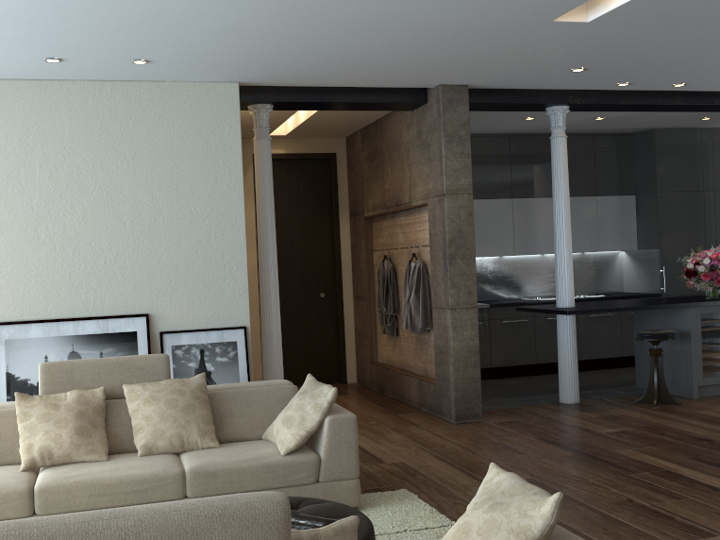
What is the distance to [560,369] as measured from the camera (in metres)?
8.29

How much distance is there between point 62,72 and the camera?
622 centimetres

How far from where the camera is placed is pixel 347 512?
3.72 m

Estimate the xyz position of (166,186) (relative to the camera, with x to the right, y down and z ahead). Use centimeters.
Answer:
(-156, -67, 669)

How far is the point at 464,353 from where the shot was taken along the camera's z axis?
745 cm

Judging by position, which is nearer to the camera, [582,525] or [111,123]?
[582,525]

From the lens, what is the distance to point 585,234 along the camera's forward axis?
35.7 ft

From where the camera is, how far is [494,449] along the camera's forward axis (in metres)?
6.38

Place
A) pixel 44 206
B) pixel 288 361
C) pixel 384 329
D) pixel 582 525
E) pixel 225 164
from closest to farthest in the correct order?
pixel 582 525 → pixel 44 206 → pixel 225 164 → pixel 384 329 → pixel 288 361

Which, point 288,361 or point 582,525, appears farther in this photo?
point 288,361

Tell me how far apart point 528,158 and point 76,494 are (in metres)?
7.70

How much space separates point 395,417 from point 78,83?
405 centimetres

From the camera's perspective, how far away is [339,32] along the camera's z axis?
5.57m

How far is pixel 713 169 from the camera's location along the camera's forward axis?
36.0 ft

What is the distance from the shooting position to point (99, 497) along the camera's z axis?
4.40 metres

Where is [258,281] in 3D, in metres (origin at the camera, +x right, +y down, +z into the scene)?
(-1.21, 0.14, 9.86)

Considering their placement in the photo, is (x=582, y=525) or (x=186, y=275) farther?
(x=186, y=275)

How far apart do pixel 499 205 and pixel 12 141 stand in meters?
6.08

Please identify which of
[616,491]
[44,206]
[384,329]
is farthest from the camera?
[384,329]

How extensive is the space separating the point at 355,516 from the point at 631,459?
4324mm

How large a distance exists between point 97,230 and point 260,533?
510 cm

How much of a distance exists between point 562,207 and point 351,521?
6.55 metres

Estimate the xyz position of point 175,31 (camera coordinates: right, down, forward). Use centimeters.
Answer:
(-118, -153, 533)
